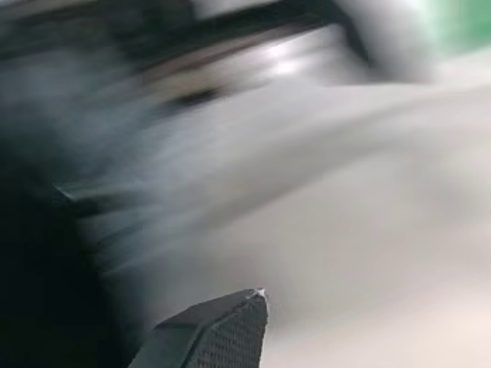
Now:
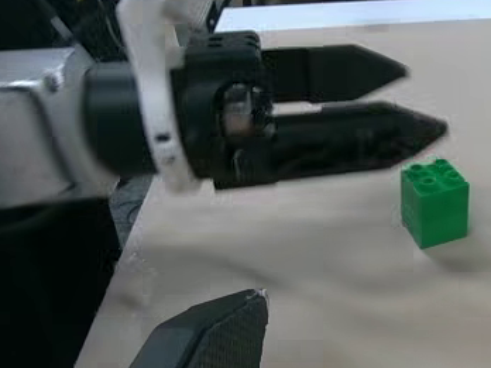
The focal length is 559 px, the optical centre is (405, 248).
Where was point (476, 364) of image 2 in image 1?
out of view
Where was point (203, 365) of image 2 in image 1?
on the gripper
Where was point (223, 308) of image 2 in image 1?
on the gripper
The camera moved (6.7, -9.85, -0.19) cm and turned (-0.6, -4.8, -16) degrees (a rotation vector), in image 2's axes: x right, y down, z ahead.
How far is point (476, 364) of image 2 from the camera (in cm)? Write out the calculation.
Match in image 1: out of view, so can't triangulate
Depth by eye ≈ 24.9 cm
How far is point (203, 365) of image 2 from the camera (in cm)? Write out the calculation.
Match in image 1: it moves with the camera, so can't triangulate
Depth by eye ≈ 7.1 cm
